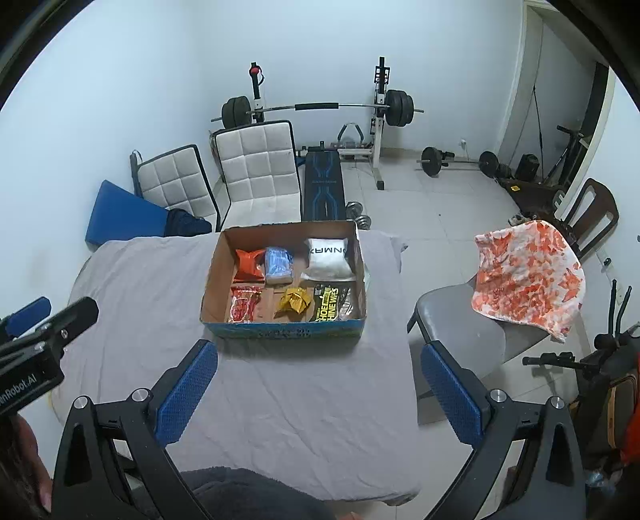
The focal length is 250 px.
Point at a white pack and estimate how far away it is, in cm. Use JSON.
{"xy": [327, 255], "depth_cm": 57.3}
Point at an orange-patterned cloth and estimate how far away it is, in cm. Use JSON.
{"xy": [530, 280], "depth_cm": 64.6}
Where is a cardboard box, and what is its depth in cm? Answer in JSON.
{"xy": [267, 324], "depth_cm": 45.2}
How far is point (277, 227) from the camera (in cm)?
58.9
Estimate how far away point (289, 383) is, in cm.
47.9
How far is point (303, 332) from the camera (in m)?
0.493
